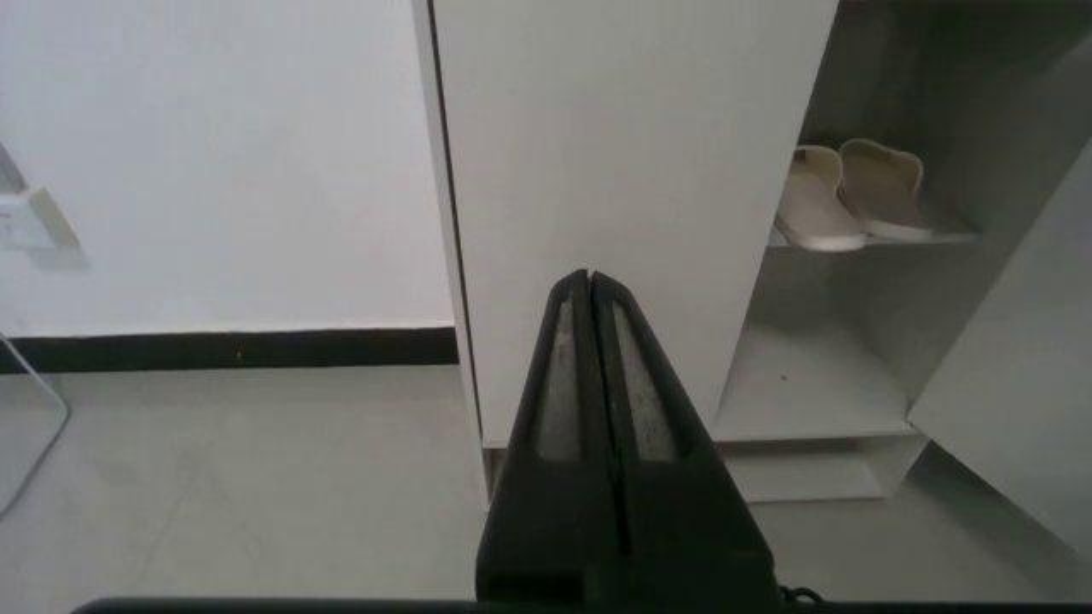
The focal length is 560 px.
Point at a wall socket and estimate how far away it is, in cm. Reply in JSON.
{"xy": [36, 229], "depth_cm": 78.8}
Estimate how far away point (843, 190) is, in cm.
63.7
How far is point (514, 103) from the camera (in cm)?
40.6
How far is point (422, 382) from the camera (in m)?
0.963
